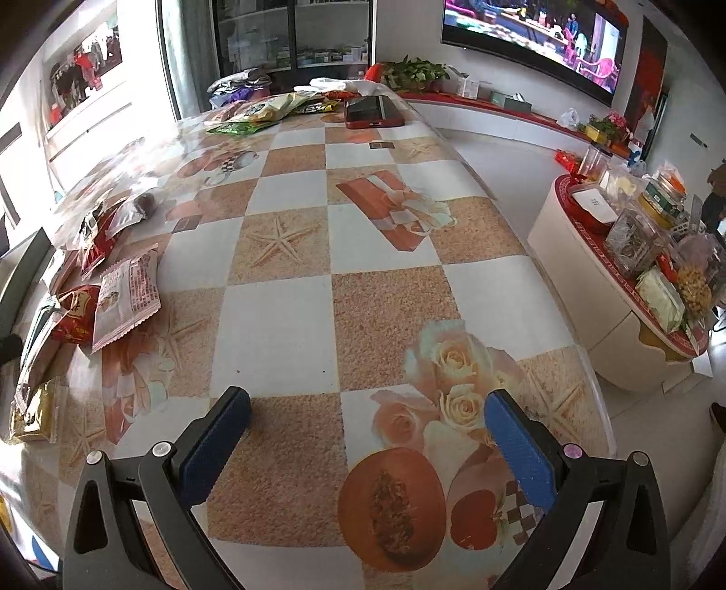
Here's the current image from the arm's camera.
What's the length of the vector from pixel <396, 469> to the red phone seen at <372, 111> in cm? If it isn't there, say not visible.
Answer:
40.0
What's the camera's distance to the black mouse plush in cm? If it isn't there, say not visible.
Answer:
not visible
